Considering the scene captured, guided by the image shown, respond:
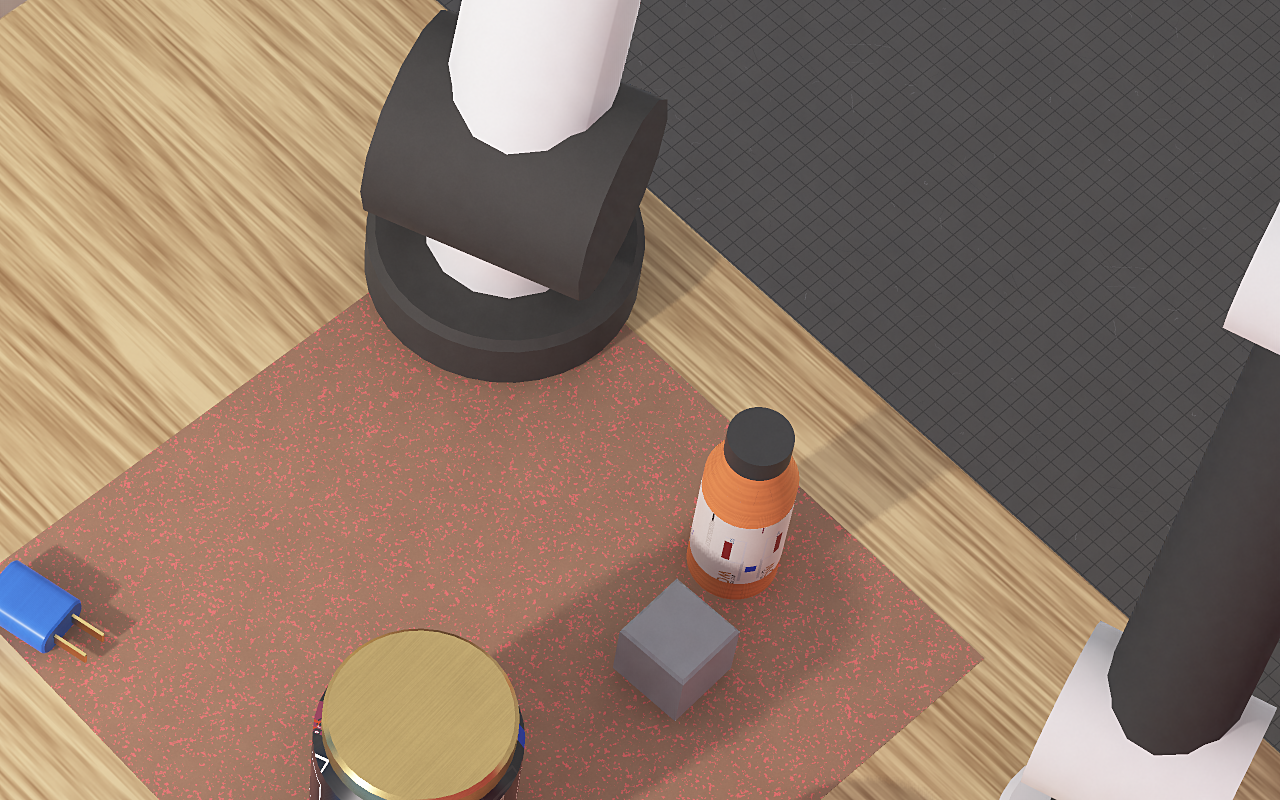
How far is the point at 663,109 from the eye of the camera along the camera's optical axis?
1.802 meters

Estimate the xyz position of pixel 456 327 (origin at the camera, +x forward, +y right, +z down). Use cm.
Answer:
(182.7, -8.5, -3.4)

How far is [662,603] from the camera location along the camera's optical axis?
1.758 m

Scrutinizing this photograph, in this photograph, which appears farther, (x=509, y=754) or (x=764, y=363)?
(x=764, y=363)

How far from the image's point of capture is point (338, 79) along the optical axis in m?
1.937

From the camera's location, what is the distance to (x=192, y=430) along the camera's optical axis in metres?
1.825

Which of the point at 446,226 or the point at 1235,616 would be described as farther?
the point at 446,226

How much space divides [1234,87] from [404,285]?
1305 mm

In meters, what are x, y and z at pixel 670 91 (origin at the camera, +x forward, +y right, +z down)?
(2.948, 0.023, -0.231)

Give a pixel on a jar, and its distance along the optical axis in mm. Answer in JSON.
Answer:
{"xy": [417, 723], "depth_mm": 1637}

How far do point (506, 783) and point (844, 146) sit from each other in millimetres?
1353

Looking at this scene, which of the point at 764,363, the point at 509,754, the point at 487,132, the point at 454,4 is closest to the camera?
the point at 509,754

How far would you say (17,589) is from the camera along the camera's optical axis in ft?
5.758

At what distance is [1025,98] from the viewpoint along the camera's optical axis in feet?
9.764

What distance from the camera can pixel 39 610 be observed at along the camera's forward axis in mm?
1751

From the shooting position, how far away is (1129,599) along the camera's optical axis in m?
2.758

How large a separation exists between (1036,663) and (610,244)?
27.4 centimetres

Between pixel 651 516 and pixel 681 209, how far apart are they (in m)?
1.087

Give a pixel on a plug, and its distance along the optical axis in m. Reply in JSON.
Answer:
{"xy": [40, 610], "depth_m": 1.751}
